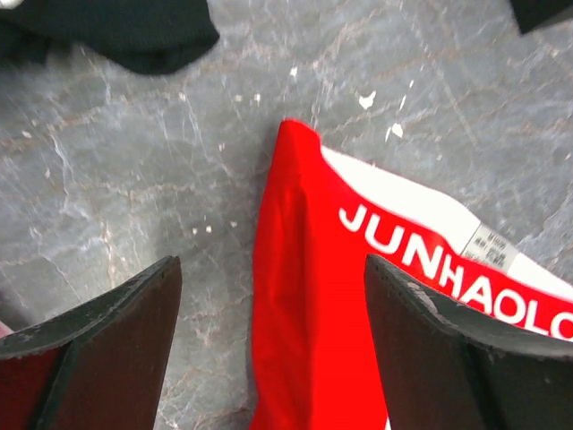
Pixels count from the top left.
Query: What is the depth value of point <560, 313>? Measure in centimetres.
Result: approximately 24.4 centimetres
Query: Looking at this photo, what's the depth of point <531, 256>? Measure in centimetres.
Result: approximately 24.9 centimetres
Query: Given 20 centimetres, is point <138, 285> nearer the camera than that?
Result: yes
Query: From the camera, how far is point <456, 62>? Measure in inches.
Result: approximately 9.5 inches
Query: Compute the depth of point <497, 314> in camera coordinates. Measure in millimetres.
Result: approximately 231 millimetres
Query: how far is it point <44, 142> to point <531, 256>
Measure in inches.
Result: approximately 11.5 inches
